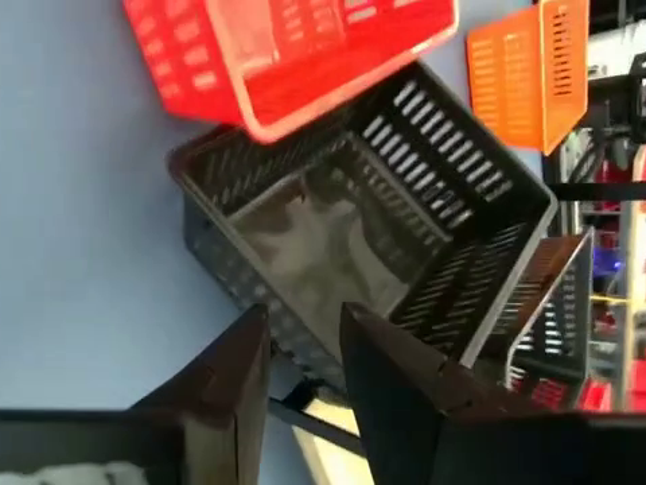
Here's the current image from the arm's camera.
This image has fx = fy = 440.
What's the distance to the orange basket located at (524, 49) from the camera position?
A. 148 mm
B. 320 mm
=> B
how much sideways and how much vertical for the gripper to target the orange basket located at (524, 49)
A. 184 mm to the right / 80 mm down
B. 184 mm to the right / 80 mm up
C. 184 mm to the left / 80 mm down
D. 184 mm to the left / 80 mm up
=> B
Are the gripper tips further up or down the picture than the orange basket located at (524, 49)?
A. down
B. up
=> A
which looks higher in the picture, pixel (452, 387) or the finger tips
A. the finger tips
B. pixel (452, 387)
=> A
